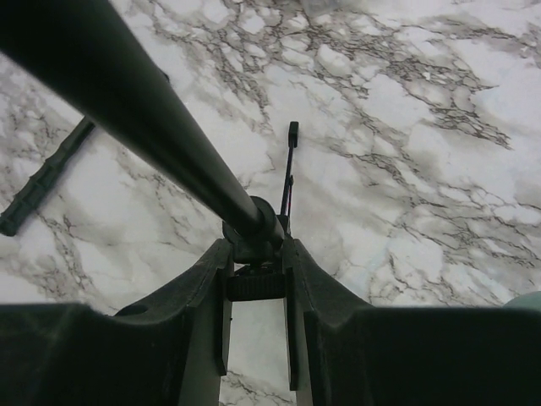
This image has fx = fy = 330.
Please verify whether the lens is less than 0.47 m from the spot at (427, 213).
Yep
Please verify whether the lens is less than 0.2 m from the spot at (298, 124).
Nope
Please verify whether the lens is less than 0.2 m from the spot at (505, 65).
Nope
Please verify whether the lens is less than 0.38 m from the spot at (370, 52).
Yep
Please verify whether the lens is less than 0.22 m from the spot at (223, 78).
Nope
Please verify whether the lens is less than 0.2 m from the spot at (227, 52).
Nope
